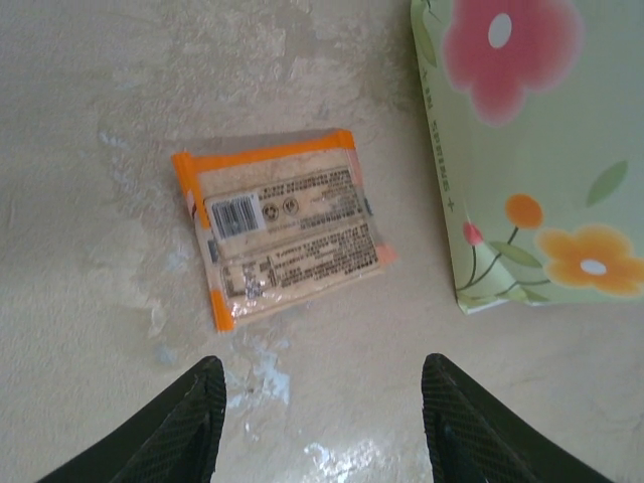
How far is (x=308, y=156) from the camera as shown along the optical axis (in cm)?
18.9

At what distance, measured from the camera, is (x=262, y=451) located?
180 millimetres

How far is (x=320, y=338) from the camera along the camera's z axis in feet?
0.65

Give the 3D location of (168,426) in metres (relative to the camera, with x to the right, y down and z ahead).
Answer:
(-0.025, 0.032, 0.066)

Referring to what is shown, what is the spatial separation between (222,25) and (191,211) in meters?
0.10

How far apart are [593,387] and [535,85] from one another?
0.26 metres

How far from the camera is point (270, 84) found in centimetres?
19.9

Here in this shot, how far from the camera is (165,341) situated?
0.17 meters

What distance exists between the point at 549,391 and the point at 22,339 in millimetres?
311

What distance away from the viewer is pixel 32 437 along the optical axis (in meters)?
0.14

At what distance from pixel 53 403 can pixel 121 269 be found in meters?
0.06

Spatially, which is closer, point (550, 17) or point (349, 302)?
point (550, 17)

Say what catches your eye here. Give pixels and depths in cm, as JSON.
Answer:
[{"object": "packet", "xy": [287, 236], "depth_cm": 18.2}, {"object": "bag", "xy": [533, 151], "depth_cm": 15.2}]

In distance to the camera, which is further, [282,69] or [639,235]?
[282,69]

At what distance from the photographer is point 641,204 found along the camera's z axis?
0.13 meters

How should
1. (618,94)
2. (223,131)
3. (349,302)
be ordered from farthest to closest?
(349,302)
(223,131)
(618,94)

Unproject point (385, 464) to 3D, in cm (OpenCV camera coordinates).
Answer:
(3.6, 12.1, 20.9)

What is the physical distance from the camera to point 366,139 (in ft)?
0.73
